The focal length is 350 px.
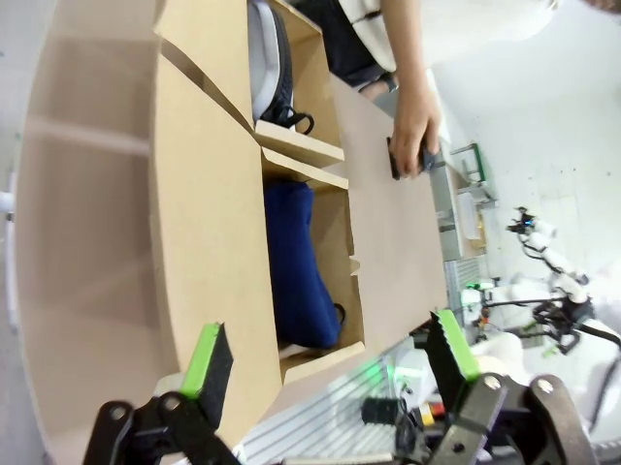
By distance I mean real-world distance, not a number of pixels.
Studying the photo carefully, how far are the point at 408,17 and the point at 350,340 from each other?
55.3cm

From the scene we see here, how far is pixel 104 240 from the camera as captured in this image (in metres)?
0.29

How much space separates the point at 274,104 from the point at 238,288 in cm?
23.6

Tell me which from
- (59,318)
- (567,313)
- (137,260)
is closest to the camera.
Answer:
(59,318)

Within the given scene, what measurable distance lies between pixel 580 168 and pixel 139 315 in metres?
3.50

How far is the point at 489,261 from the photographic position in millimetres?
3038

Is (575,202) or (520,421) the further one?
(575,202)

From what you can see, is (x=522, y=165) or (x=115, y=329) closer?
(x=115, y=329)

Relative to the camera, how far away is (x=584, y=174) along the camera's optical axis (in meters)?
2.48

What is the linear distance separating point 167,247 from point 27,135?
21.0cm

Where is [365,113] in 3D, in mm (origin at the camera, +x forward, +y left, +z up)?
(826, -134, 309)

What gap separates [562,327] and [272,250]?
0.71 meters

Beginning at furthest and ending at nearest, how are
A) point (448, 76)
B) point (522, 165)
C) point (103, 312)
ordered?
1. point (522, 165)
2. point (448, 76)
3. point (103, 312)

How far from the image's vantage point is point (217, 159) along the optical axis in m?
0.25

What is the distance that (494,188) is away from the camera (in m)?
2.37

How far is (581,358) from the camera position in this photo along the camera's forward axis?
91.61 inches

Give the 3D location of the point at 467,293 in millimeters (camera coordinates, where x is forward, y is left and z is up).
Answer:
(2004, -961, -338)

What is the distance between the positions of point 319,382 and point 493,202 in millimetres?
2641

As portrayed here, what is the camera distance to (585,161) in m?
2.46

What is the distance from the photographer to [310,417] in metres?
0.69

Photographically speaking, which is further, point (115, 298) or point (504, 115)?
point (504, 115)

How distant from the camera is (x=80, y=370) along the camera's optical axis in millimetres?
244

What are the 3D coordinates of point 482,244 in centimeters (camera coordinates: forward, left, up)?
(242.1, -128.5, -4.7)
